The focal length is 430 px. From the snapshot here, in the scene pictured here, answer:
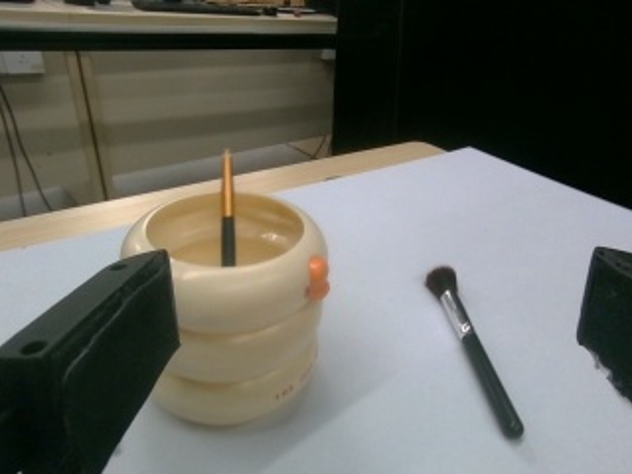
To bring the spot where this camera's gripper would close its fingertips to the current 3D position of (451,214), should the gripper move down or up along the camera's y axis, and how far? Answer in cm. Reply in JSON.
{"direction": "up", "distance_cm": 3.3}

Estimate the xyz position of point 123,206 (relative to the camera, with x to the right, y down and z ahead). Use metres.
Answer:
(-0.208, -0.033, 0.471)

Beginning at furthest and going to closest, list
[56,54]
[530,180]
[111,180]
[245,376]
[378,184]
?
[111,180], [56,54], [530,180], [378,184], [245,376]

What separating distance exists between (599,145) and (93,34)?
1.143m

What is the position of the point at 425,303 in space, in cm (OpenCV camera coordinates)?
(8.6, 5.2, 33.3)

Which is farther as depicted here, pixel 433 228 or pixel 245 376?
pixel 433 228

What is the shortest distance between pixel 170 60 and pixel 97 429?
1559 millimetres

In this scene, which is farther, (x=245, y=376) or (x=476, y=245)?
(x=476, y=245)

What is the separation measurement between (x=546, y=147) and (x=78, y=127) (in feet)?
4.418

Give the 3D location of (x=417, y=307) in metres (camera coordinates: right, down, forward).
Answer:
(0.079, 0.054, 0.328)

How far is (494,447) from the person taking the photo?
0.754ft

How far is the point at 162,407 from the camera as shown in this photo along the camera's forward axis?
238 millimetres

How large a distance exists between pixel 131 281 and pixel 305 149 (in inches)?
78.87

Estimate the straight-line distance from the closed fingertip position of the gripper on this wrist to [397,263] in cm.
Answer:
27.2

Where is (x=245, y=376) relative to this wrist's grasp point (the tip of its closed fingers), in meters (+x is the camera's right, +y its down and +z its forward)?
(-0.049, 0.060, 0.098)

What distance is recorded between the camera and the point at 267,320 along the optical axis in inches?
7.74

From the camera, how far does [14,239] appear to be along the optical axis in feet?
1.313

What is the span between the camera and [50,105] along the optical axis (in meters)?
1.261

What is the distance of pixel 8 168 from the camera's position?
1255 mm

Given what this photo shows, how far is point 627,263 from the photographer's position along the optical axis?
7.3 centimetres

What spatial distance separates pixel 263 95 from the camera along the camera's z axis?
5.597ft

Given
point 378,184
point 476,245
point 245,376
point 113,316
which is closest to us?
point 113,316

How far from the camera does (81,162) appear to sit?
54.47 inches

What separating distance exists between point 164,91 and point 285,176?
3.553ft

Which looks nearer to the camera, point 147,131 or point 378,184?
point 378,184

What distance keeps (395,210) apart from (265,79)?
4.521 feet

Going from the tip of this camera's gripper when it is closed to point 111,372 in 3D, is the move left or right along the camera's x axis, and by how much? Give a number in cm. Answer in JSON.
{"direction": "left", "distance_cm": 4.7}
